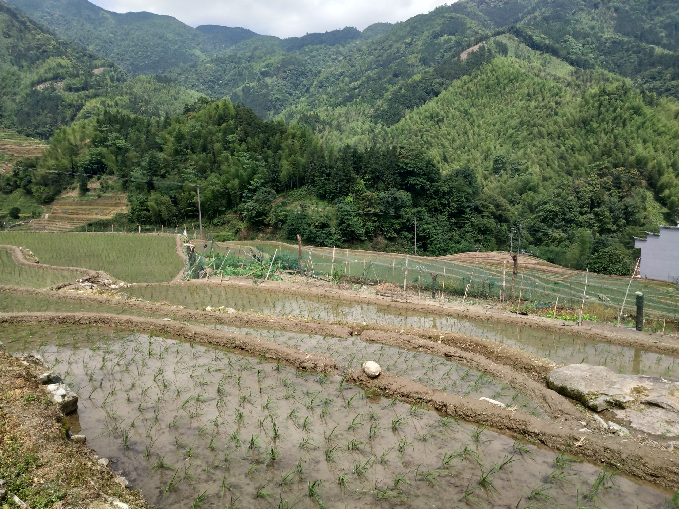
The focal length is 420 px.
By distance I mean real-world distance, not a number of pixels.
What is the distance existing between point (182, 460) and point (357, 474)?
240 cm

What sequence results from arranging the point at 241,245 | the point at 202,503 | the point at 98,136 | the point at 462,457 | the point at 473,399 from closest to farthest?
1. the point at 202,503
2. the point at 462,457
3. the point at 473,399
4. the point at 241,245
5. the point at 98,136

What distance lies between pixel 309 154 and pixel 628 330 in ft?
101

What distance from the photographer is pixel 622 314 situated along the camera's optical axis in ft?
44.3

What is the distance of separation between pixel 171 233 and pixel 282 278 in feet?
62.4

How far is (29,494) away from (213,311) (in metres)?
8.49

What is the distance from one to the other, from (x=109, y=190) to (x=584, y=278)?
137 feet

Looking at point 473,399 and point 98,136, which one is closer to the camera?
point 473,399

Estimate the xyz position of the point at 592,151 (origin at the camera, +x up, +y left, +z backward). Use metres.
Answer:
(10.71, -26.25, -43.44)

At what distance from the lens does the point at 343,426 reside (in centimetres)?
671

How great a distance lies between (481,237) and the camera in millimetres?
31922

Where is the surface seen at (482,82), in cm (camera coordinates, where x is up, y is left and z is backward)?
(2629, -2193, -6425)

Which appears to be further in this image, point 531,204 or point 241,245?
point 531,204

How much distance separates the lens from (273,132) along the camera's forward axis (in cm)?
4356

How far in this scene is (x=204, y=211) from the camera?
36.8 metres

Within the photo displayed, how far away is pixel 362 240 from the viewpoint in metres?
30.8

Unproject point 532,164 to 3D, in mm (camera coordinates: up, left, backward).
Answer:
(9780, -20979, -45500)

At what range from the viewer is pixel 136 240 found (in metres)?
26.9

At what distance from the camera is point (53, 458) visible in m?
5.01

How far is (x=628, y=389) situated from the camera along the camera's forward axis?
746cm

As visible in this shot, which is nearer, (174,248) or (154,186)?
(174,248)

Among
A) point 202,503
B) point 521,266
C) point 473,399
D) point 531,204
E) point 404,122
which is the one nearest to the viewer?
point 202,503

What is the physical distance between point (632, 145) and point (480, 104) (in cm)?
2445
